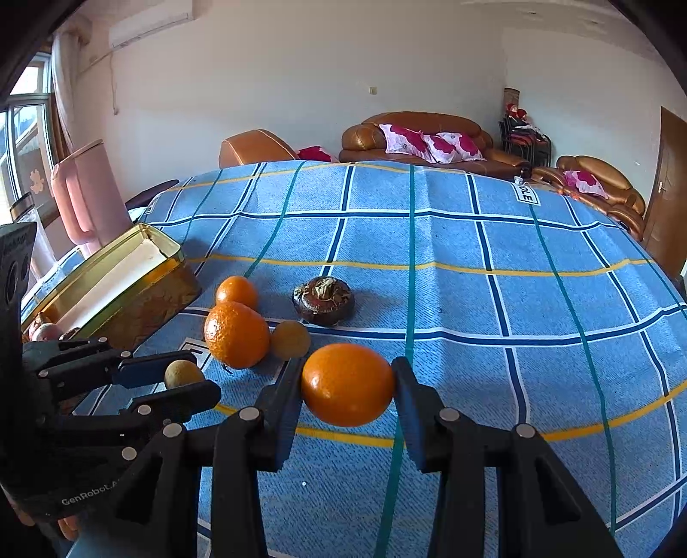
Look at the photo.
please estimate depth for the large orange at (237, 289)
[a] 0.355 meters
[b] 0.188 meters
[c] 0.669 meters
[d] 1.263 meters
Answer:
b
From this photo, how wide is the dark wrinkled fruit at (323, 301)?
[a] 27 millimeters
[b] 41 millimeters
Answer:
b
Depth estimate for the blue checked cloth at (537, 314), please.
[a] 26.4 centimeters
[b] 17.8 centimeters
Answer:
b
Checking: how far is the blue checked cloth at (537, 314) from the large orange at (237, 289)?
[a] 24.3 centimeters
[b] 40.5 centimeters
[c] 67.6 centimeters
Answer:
a
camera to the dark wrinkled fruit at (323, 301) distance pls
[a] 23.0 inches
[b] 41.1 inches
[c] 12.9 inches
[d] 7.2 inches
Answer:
d
